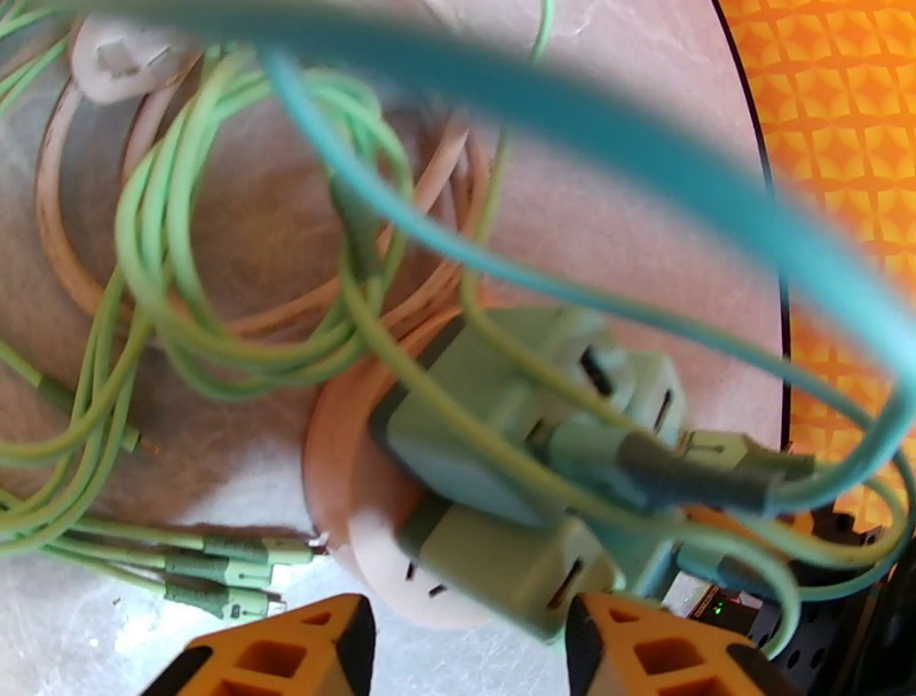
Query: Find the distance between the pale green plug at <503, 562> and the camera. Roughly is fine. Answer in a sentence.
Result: I'd say 10 cm.
